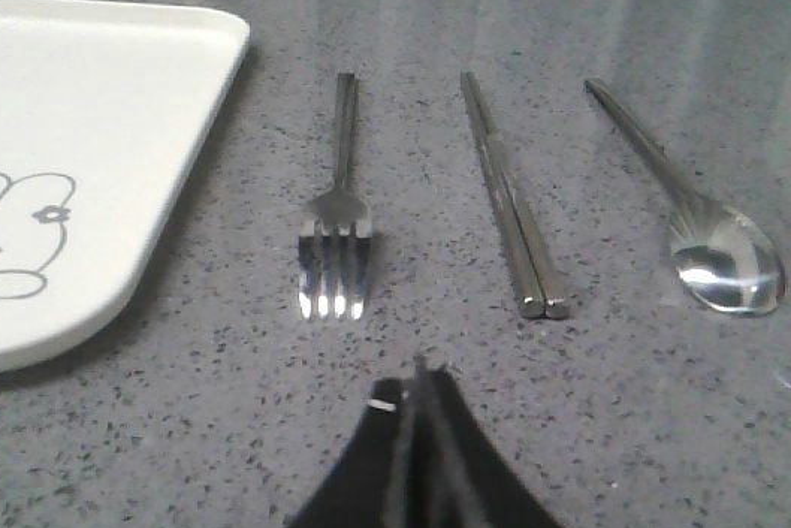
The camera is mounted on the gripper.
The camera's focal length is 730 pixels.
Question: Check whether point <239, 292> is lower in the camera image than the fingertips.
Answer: no

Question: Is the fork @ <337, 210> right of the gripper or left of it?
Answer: left

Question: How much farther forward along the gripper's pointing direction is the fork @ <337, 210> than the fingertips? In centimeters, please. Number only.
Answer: 13

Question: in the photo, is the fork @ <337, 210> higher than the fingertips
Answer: yes

